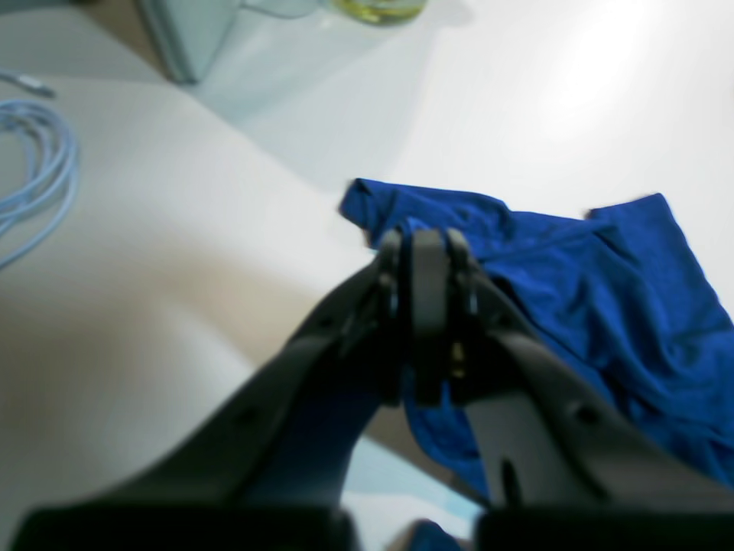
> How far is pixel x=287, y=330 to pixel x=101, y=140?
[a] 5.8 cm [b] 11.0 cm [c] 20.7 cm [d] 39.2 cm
c
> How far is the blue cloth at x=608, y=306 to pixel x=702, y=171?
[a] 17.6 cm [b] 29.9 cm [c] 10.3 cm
a
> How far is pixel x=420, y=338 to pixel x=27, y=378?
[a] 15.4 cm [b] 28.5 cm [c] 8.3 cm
b
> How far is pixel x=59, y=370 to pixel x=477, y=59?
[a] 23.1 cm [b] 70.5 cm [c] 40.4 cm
c
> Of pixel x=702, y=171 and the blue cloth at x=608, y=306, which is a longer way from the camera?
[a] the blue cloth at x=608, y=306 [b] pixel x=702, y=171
b
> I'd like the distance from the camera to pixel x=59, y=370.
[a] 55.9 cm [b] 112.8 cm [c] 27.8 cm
c
